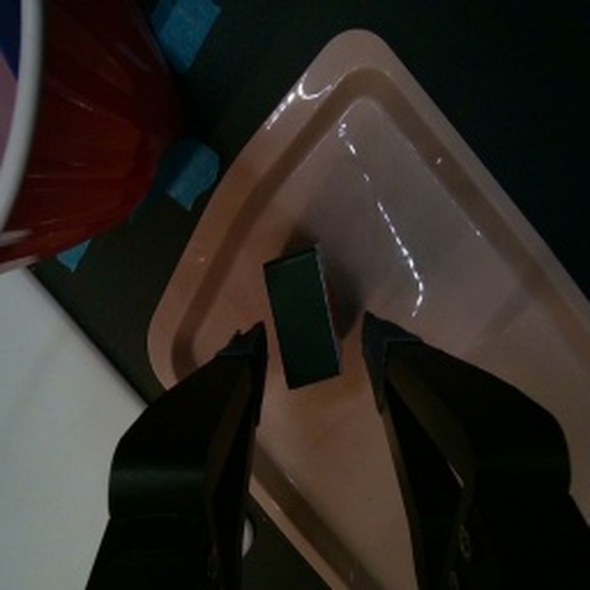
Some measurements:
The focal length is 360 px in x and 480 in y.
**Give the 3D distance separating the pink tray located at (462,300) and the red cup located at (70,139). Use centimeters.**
14.8 centimetres

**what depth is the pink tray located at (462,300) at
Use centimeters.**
15.8 centimetres

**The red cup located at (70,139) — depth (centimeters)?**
7.9 centimetres

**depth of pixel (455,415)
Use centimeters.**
7.7 centimetres

